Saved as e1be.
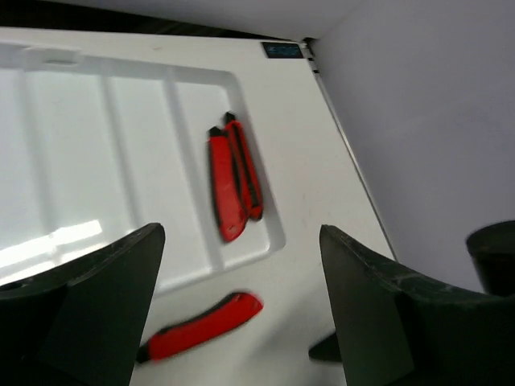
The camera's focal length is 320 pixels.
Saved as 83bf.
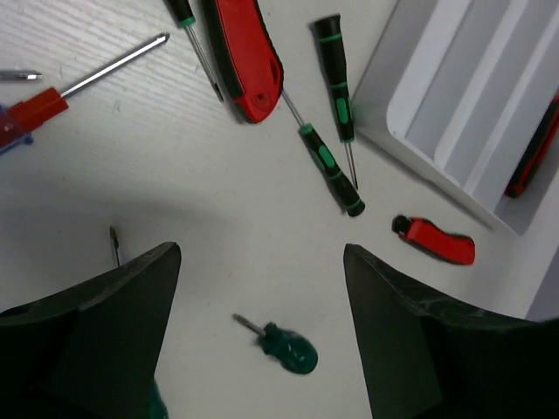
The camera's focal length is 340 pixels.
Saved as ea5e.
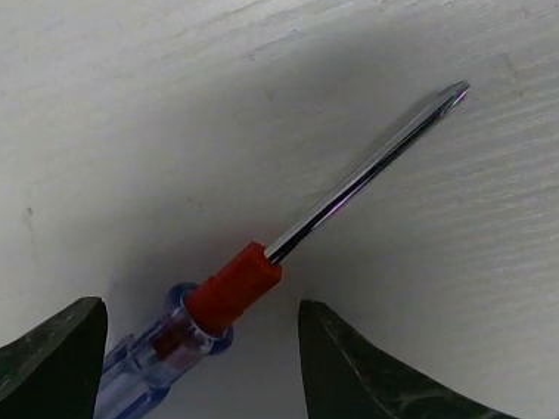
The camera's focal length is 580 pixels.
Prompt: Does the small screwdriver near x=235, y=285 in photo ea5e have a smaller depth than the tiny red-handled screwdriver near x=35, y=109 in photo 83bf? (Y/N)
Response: Y.

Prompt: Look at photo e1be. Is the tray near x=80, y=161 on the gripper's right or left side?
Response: Left.

